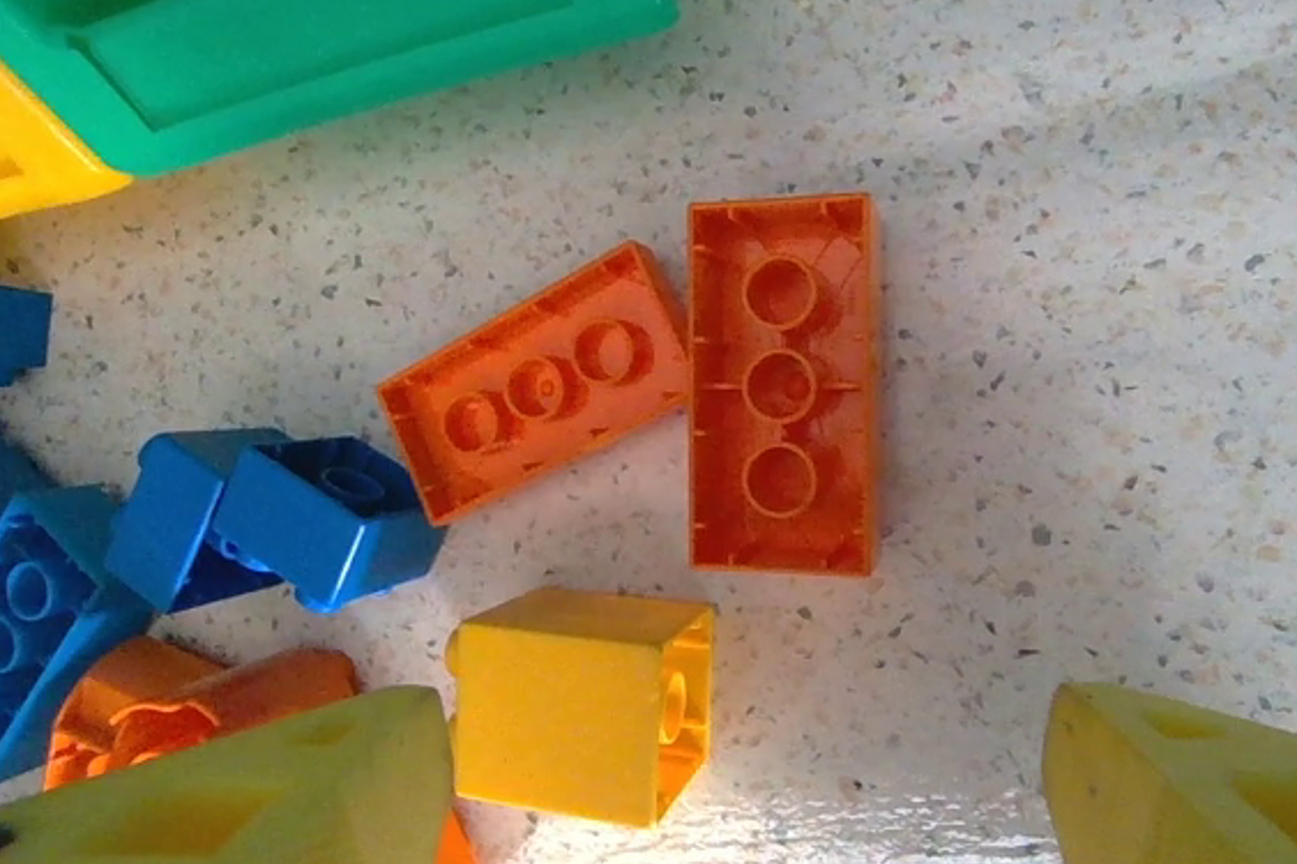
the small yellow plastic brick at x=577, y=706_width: 5 centimetres
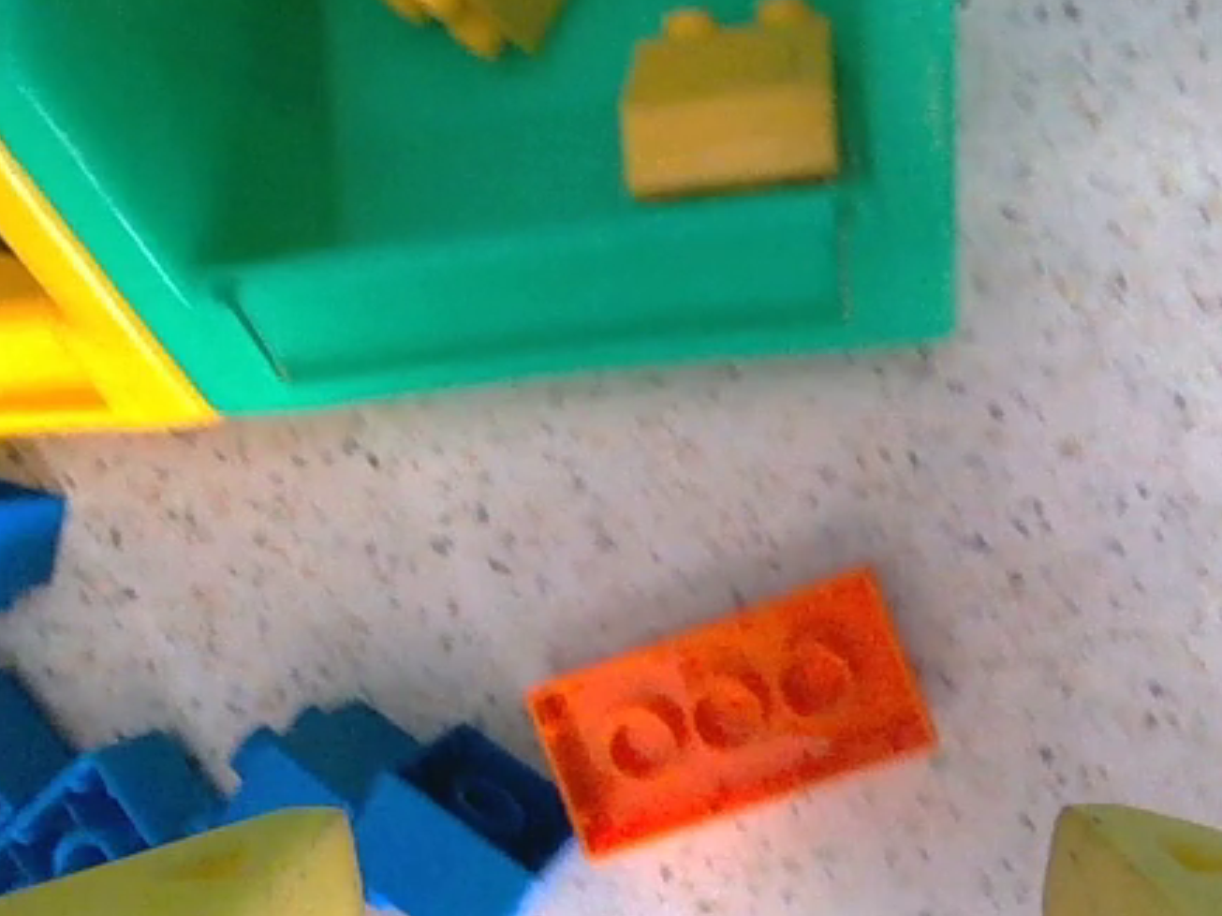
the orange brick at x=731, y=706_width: 3 centimetres
